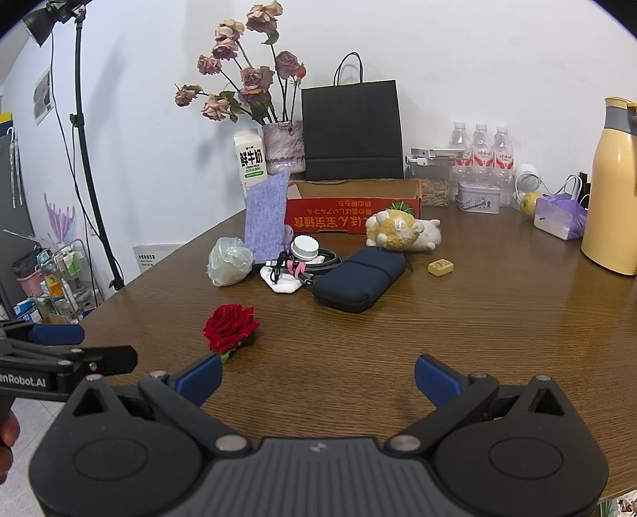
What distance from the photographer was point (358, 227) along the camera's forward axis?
0.529 meters

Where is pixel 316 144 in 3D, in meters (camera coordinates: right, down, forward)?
(-0.010, -0.366, 0.700)

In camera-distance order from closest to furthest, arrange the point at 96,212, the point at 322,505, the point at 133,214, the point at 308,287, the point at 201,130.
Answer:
the point at 322,505 → the point at 308,287 → the point at 96,212 → the point at 201,130 → the point at 133,214

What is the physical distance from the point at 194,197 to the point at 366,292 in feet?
3.052

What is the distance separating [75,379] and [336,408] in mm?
178

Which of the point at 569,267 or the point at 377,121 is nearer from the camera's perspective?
the point at 569,267

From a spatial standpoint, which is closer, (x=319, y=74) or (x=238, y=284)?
(x=238, y=284)

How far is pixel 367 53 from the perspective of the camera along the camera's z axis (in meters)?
0.618

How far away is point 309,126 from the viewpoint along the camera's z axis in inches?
26.79

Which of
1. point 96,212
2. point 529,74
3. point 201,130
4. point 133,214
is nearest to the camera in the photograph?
point 529,74

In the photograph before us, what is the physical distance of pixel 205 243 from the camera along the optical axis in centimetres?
59.7

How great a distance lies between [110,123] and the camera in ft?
3.051

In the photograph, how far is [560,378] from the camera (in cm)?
18.8

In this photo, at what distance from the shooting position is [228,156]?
0.893m

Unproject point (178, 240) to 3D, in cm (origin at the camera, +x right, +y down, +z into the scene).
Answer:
(-58.8, -19.3, 112.5)

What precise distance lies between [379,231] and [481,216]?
0.388 metres

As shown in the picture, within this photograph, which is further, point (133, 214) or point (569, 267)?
point (133, 214)

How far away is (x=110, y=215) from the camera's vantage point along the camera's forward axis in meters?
1.187

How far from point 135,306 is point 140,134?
966 mm

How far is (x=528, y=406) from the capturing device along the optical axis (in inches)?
2.43

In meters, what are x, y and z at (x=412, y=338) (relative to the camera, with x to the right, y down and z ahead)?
(0.088, 0.049, 0.271)

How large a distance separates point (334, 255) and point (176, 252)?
14.02 inches

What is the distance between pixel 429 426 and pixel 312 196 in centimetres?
74.7
